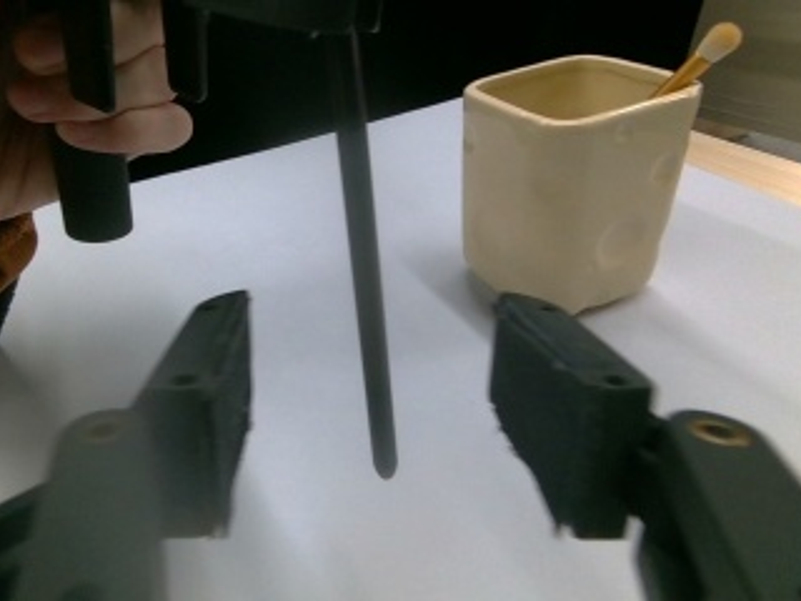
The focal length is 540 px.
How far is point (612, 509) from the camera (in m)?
0.074
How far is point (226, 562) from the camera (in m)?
0.206
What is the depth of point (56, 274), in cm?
40.7
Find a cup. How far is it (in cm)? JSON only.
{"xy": [576, 143], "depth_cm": 22.2}
